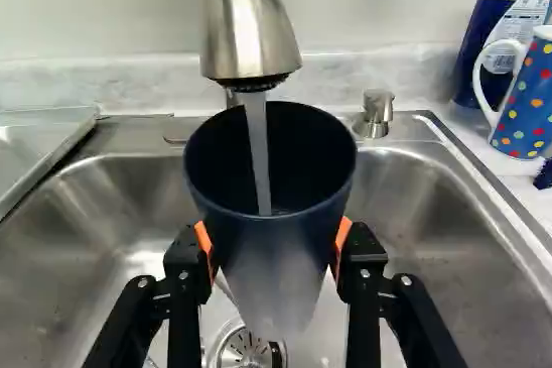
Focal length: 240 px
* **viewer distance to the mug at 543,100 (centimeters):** 26.0
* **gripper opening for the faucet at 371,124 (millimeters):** 39
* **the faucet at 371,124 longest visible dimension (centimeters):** 6.8
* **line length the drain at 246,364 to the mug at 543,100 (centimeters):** 50.0
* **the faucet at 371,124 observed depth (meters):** 0.356
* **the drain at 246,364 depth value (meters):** 0.343
